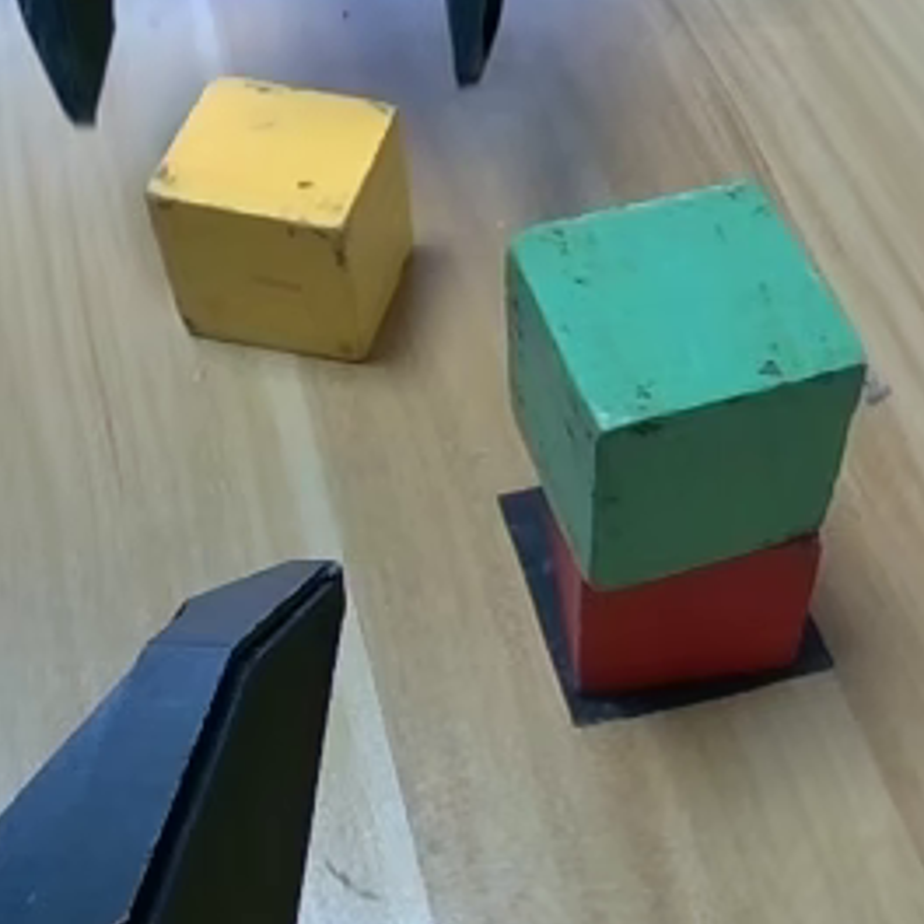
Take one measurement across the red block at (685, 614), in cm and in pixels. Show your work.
Actual span: about 4.2 cm
Opposite edges: (563, 606), (807, 622)
Apparent span = sqrt((807 - 563)^2 + (622 - 606)^2) = 245 px
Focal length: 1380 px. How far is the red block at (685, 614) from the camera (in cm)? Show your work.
Distance = focal length * actual span / apparent span = 1380 * 4.2 / 245 = 23.7 cm
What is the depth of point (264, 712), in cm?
10.0
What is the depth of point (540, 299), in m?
0.197
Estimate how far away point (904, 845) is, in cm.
22.6
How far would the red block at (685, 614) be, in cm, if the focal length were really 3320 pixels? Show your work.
Distance = focal length * actual span / apparent span = 3320 * 4.2 / 245 = 56.9 cm
